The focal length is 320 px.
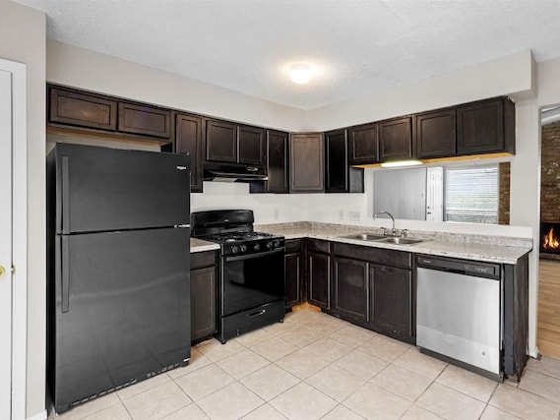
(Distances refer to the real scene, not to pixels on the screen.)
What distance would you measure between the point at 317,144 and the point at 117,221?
2701 mm

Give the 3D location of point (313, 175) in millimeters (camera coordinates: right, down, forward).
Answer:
(450, -458, 4243)

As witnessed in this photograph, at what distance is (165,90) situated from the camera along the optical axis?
319cm

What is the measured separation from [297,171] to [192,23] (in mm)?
2292

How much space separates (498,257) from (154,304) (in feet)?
8.89

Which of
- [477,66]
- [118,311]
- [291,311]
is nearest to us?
[118,311]

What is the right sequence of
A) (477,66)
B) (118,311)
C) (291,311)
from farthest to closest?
(291,311)
(477,66)
(118,311)

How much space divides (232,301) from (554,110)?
19.8 feet

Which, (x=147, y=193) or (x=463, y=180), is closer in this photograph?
(x=147, y=193)

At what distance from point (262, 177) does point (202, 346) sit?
1.98 metres

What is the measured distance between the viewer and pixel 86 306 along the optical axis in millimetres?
2268

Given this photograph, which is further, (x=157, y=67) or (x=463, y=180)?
(x=463, y=180)

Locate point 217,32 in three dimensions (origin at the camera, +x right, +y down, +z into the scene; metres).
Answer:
(-0.46, -1.33, 2.43)

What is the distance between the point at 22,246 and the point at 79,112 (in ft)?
3.96

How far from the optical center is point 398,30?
233 cm

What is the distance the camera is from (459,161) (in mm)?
3377

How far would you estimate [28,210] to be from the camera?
2.12 metres

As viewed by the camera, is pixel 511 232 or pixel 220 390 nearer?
pixel 220 390

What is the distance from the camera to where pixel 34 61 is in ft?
7.04

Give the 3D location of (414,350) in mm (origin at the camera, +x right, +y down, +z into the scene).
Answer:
(1271, 1323, 2962)

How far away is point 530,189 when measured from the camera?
280 centimetres

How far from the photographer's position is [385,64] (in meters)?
2.95

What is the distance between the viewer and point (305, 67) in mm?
2999
